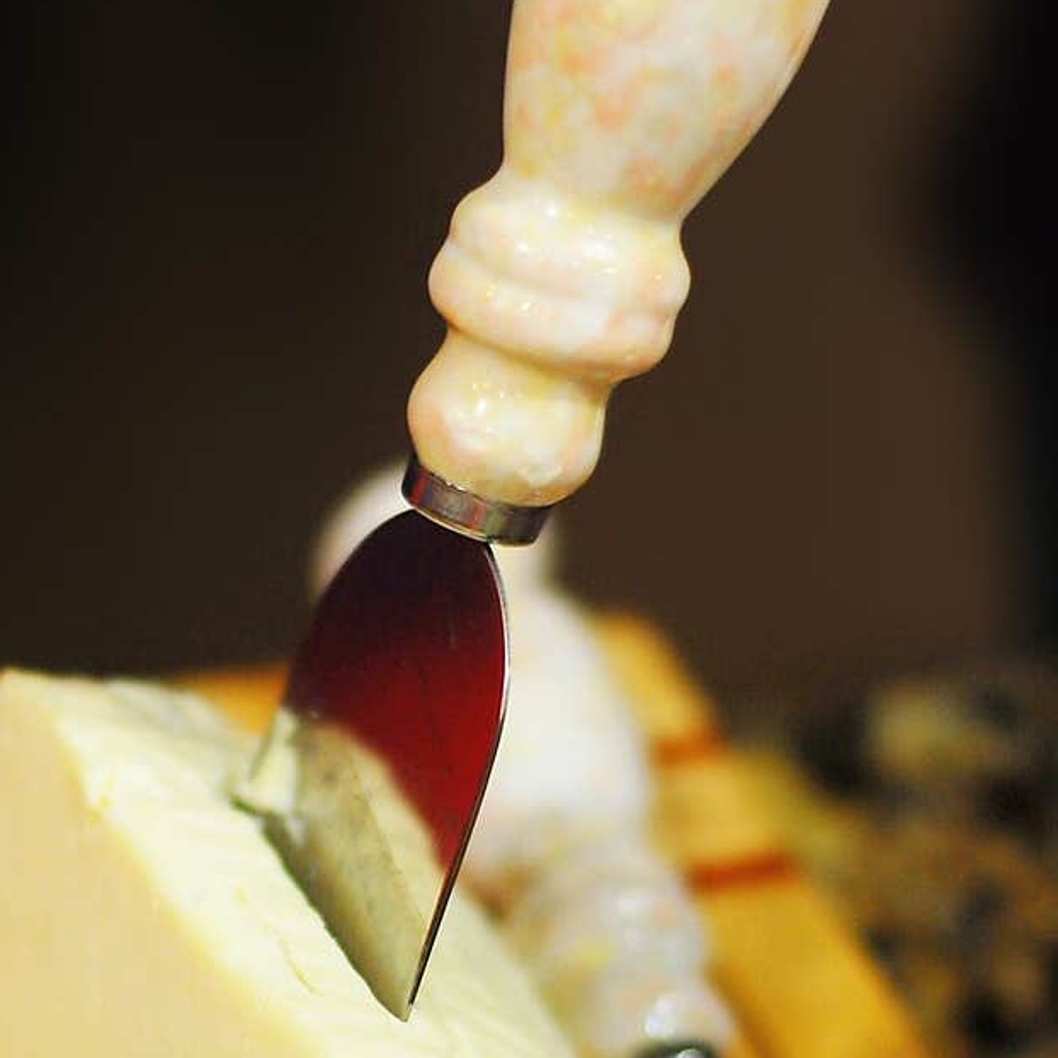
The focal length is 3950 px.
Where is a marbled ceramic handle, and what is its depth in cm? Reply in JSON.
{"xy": [616, 948], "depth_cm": 49.6}
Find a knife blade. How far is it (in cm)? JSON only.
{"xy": [388, 745], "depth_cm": 43.5}
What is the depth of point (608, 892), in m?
0.502
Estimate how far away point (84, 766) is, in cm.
44.2
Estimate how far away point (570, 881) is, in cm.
50.5
